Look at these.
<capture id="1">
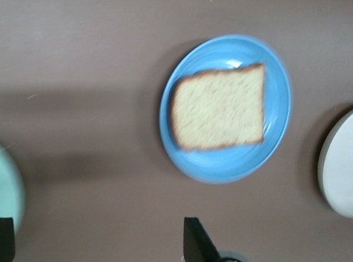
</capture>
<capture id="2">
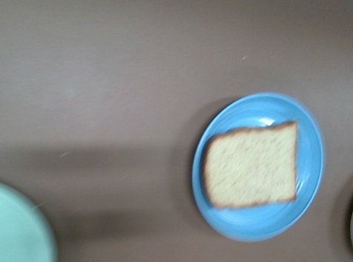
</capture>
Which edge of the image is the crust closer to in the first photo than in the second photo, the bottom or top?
top

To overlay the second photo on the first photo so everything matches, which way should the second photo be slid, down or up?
up

